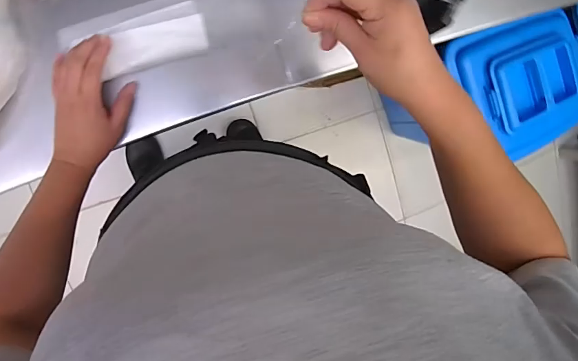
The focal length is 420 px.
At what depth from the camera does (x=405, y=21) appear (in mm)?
272

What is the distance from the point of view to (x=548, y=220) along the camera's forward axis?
0.329 meters

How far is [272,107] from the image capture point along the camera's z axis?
1289mm

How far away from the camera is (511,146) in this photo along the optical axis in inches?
33.38

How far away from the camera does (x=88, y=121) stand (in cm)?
41.2

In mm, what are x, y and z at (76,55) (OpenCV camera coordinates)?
(-230, -136, 405)

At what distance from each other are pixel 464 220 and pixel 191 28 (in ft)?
1.143

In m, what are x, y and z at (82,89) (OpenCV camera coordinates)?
(-0.218, -0.095, 0.402)

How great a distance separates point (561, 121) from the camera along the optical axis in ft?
2.891

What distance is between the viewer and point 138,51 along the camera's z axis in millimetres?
428

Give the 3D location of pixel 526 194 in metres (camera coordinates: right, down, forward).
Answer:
(0.207, 0.015, 0.325)

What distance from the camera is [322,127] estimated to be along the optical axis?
1.380 m

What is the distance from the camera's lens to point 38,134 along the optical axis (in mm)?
508
